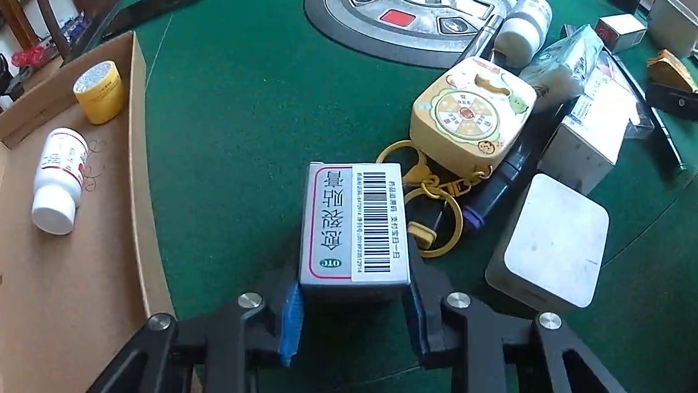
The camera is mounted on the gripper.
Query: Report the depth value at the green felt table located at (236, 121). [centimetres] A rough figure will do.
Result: 18 cm
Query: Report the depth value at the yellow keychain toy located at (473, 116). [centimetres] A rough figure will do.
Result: 13 cm
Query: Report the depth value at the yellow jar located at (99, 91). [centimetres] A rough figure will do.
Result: 16 cm
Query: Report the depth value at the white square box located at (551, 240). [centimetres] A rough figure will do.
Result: 10 cm
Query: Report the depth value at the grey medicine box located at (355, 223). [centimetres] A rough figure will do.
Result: 9 cm
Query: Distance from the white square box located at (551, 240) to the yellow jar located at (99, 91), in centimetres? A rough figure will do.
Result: 28 cm
